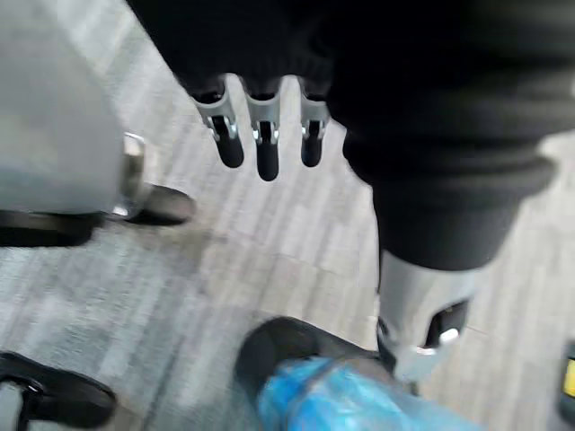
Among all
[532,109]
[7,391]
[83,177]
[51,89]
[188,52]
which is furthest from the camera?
[7,391]

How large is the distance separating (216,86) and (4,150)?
11.0cm

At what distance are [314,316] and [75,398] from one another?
401 millimetres

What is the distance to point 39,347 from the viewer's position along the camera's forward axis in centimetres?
39.4

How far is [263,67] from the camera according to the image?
7.0cm

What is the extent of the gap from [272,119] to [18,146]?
12.4 centimetres

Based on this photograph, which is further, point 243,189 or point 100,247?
point 243,189

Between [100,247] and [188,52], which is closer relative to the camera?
[188,52]

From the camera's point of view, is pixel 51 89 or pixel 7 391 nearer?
pixel 51 89

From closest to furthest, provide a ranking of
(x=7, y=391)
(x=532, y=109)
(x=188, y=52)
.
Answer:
(x=532, y=109) < (x=188, y=52) < (x=7, y=391)

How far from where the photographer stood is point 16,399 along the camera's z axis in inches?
13.18

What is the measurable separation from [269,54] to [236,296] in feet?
1.61

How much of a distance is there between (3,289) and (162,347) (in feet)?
0.78

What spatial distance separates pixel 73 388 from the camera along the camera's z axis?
1.270ft

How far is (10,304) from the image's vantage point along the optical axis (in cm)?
38.5

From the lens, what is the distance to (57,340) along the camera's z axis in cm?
40.4

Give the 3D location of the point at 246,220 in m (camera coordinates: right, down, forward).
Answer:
(-0.095, -0.007, 0.528)

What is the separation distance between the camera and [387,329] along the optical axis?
0.08 metres

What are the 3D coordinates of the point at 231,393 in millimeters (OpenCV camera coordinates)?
(-117, 310, 498)

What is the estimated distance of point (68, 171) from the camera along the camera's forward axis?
0.541 ft

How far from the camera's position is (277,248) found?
0.55 meters

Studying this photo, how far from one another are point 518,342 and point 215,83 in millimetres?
1176

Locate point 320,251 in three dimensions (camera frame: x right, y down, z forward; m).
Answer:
(0.054, 0.061, 0.590)
